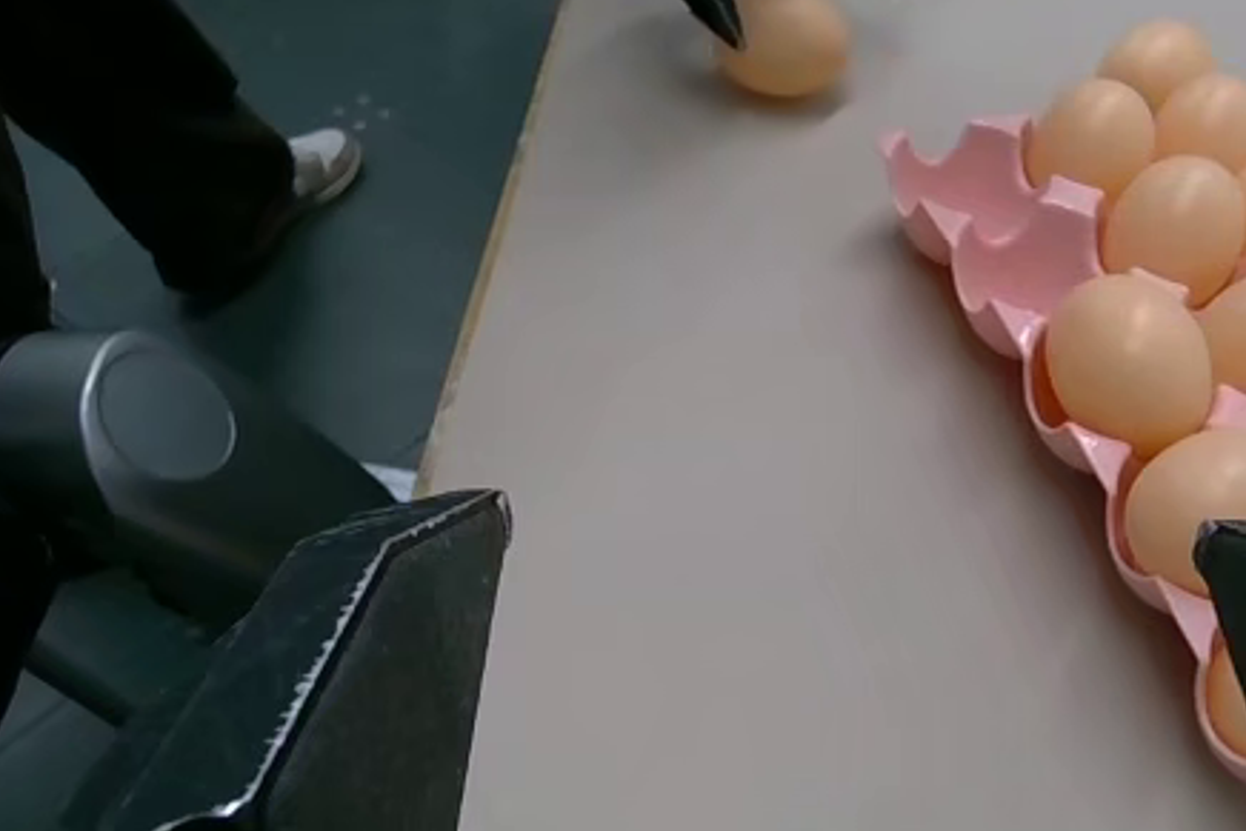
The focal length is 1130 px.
The image puts the smooth tan-orange egg at <1127, 352> at a depth of 0.283 m.
The width across the smooth tan-orange egg at <1127, 352> works out to 0.041 m.
